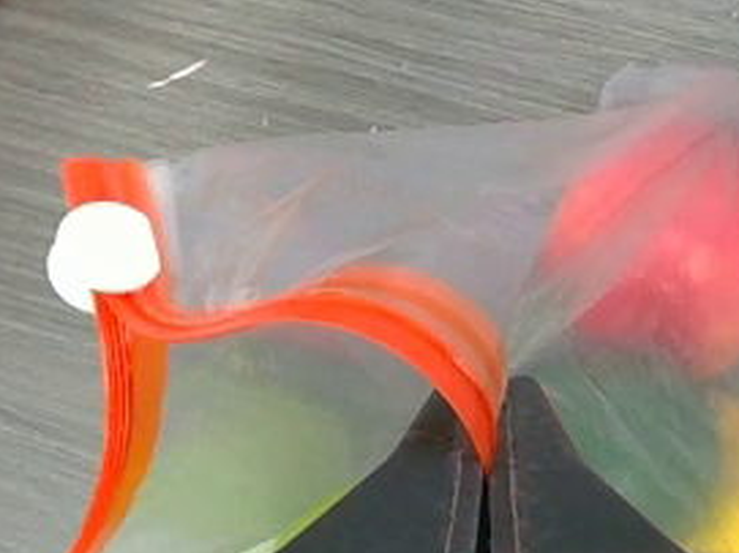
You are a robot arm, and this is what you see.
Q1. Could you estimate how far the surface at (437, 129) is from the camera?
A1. About 39.5 centimetres

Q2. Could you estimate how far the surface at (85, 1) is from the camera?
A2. About 44.4 centimetres

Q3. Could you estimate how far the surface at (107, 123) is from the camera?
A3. About 43.3 centimetres

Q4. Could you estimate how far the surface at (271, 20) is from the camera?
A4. About 42.1 centimetres

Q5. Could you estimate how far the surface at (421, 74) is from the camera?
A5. About 40.1 centimetres

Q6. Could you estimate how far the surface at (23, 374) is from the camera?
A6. About 42.5 centimetres

